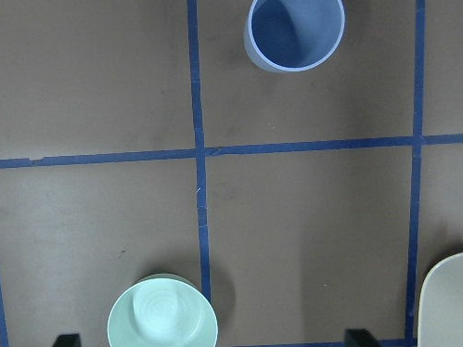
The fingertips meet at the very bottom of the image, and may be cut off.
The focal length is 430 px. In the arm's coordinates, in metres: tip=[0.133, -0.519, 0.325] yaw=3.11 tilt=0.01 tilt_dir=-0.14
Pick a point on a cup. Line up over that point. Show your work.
Cup: at (162, 322)
Where the gripper would land: (195, 208)
Error right in the picture ≈ -0.041 m
Error up in the picture ≈ -0.136 m
Picture right, in the arm's axes = (cos(yaw), sin(yaw)) = (cos(3.11), sin(3.11)) = (-1.000, 0.032)
Picture up, in the arm's axes = (-sin(yaw), cos(yaw)) = (-0.032, -1.000)
Move = error right × picture right + error up × picture up = -0.041 × (-1.000, 0.032) + (-0.136) × (-0.032, -1.000) = (0.045, 0.135) m
Goal = tip + move = (0.133, -0.519) + (0.045, 0.135) = (0.178, -0.384) m
Length of the move = √(0.045² + 0.135²) = 0.142 m
Lined up before moving (within 0.02 m)? 0.142 ≥ 0.02, so no
